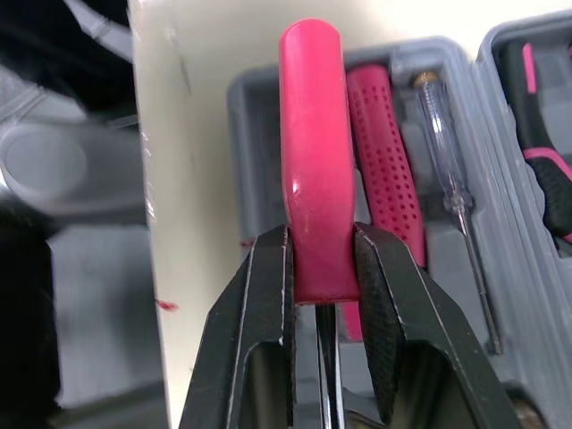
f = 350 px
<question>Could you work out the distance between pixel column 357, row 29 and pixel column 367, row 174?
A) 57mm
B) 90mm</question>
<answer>B</answer>
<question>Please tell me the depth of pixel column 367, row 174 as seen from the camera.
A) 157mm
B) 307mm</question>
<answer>A</answer>
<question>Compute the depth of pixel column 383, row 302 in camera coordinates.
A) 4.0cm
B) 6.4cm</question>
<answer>B</answer>
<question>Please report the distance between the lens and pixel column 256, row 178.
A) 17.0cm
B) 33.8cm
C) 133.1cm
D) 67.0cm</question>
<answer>A</answer>
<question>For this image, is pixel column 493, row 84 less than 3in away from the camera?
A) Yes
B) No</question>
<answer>B</answer>
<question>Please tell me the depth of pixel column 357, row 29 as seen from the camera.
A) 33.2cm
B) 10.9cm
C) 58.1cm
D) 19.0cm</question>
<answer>D</answer>
